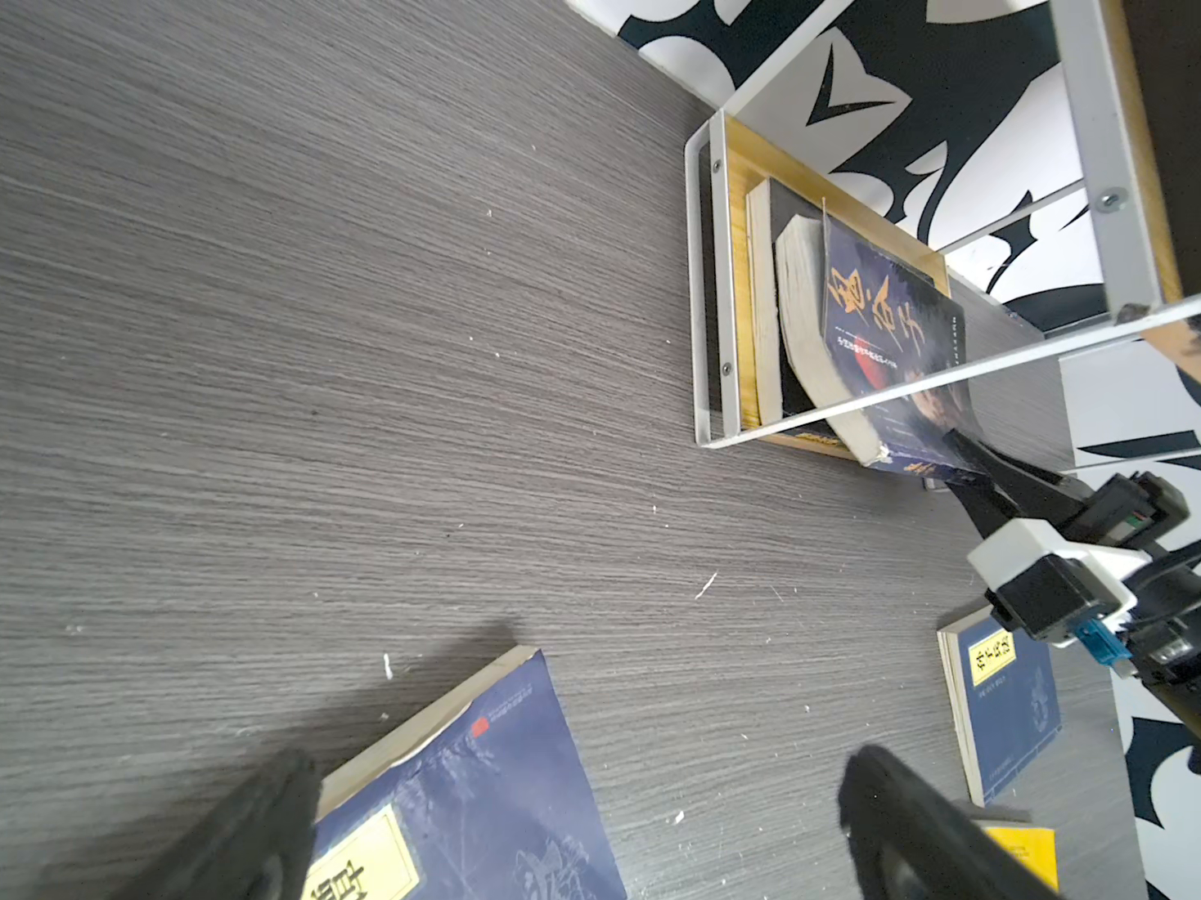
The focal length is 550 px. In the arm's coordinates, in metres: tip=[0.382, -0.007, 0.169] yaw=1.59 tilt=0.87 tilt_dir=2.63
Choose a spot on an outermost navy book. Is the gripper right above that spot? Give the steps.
Outermost navy book: at (461, 880)
Spot straight below the gripper: (370, 693)
Error right in the image ≈ 0.038 m
Error up in the image ≈ -0.067 m
Image right, in the arm's axes = (cos(yaw), sin(yaw)) = (cos(1.59), sin(1.59)) = (-0.019, 1.000)
Image up, in the arm's axes = (-sin(yaw), cos(yaw)) = (-1.000, -0.019)
Move = error right × image right + error up × image up = 0.038 × (-0.019, 1.000) + (-0.067) × (-1.000, -0.019) = (0.066, 0.039) m
Goal = tip + move = (0.382, -0.007) + (0.066, 0.039) = (0.448, 0.032) m
Length of the move = √(0.066² + 0.039²) = 0.077 m
Lined up (within 0.02 m)? 0.077 ≥ 0.02, so no
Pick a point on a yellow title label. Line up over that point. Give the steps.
Yellow title label: at (363, 876)
Spot straight below the gripper: (370, 693)
Error right in the image ≈ -0.002 m
Error up in the image ≈ -0.055 m
Image right, in the arm's axes = (cos(yaw), sin(yaw)) = (cos(1.59), sin(1.59)) = (-0.019, 1.000)
Image up, in the arm's axes = (-sin(yaw), cos(yaw)) = (-1.000, -0.019)
Move = error right × image right + error up × image up = -0.002 × (-0.019, 1.000) + (-0.055) × (-1.000, -0.019) = (0.055, -0.001) m
Goal = tip + move = (0.382, -0.007) + (0.055, -0.001) = (0.437, -0.008) m
Length of the move = √(0.055² + (-0.001)²) = 0.055 m
Lined up before the move (within 0.02 m)? 0.055 ≥ 0.02, so no
